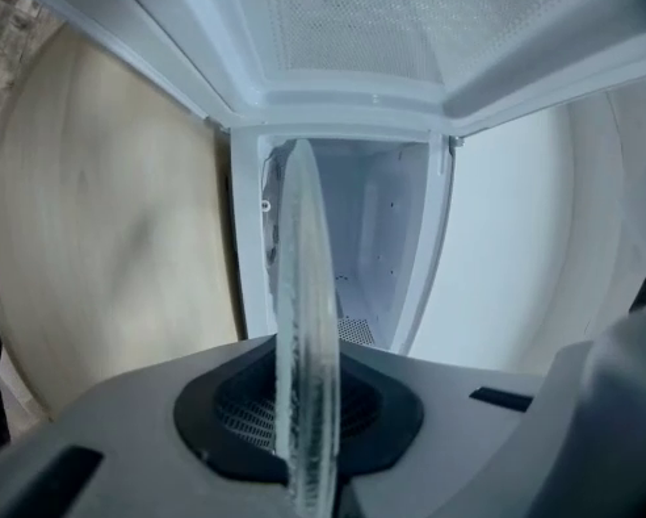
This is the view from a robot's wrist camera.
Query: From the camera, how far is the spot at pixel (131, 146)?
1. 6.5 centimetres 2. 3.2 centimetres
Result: 1
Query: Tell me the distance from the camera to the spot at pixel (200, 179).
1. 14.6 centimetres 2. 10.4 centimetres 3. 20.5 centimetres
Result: 1
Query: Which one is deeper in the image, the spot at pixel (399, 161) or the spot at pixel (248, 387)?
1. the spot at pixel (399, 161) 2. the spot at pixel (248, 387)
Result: 1
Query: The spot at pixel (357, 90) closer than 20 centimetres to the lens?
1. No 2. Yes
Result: 2
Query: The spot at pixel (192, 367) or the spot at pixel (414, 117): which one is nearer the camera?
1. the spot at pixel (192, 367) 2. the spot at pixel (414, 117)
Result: 1
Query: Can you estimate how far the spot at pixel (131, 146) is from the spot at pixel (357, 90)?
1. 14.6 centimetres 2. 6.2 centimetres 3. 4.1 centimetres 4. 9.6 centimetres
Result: 1
